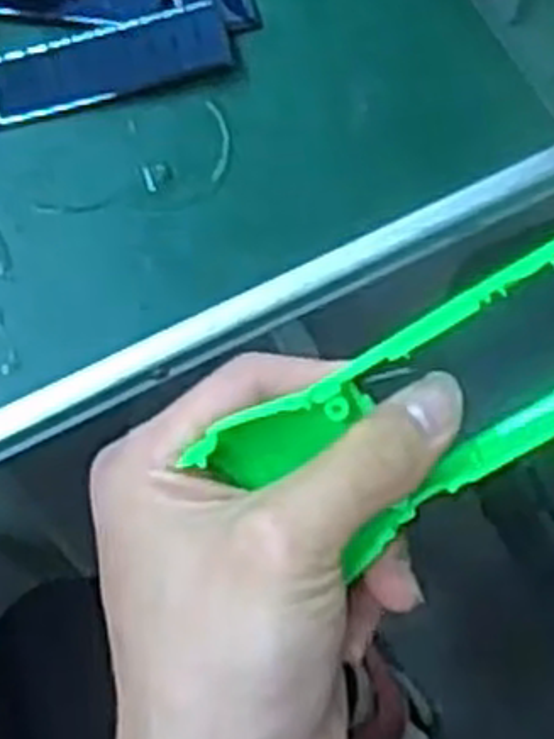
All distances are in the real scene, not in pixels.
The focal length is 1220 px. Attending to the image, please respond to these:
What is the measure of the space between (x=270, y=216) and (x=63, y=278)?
7.5 centimetres

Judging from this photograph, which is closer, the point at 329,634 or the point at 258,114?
the point at 329,634

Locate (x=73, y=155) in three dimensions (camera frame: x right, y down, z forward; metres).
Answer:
(-0.073, -0.077, 0.435)

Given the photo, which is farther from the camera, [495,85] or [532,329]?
[495,85]

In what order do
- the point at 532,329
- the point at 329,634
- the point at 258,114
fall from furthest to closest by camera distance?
the point at 258,114
the point at 532,329
the point at 329,634

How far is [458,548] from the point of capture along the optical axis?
3.607 feet

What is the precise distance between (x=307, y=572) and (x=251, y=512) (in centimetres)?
1.9

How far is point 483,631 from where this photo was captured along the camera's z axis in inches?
43.10

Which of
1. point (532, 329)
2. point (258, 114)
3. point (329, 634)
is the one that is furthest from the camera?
point (258, 114)

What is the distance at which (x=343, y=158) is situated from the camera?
1.432ft

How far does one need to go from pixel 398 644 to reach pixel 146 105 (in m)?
0.77

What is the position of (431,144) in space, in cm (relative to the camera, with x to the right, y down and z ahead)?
(5.7, -8.2, 44.0)

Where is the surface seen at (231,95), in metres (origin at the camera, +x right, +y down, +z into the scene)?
(-0.017, -0.100, 0.438)

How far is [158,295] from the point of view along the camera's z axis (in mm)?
422

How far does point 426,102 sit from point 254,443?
0.566 ft

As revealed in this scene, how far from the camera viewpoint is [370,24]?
1.474 feet

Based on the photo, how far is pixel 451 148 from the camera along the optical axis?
17.31 inches

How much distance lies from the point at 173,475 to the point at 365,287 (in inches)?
5.49

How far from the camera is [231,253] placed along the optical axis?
0.43 m

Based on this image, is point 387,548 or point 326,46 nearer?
point 387,548

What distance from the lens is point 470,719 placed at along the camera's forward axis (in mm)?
1111

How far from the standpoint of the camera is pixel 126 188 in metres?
0.43

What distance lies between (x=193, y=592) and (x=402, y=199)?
0.20 m
